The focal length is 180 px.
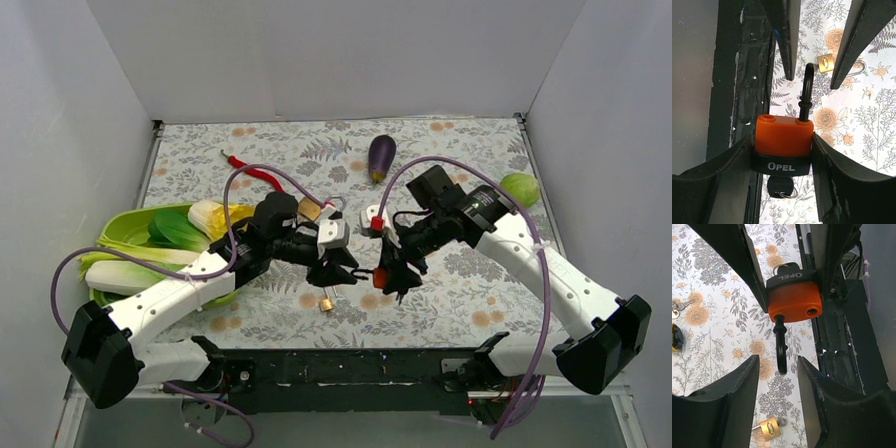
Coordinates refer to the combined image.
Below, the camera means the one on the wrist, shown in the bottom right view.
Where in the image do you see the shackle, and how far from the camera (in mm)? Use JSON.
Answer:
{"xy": [781, 347], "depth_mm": 134}

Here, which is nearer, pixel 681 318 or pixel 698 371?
pixel 698 371

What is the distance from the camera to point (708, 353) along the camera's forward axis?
0.340 metres

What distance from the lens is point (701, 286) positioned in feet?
1.292

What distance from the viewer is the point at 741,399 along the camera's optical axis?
0.081m

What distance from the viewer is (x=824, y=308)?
0.405 metres

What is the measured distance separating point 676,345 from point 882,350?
0.397 meters

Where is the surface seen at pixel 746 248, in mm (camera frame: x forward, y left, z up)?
(102, 21, 49)

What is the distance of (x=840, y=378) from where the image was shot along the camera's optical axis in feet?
1.142

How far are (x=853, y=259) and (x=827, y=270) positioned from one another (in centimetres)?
39.6

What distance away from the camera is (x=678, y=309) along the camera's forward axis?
367 mm

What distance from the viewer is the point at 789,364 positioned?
0.346m

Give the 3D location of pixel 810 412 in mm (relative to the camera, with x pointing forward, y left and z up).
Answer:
(88, -13, -37)

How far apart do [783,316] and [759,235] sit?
0.409m

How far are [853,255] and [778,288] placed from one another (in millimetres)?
400

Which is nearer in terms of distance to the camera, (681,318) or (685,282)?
(681,318)

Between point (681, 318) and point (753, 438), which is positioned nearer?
point (753, 438)

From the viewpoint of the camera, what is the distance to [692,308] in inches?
14.61

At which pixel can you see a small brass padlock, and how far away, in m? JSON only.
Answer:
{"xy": [769, 428], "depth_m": 0.293}
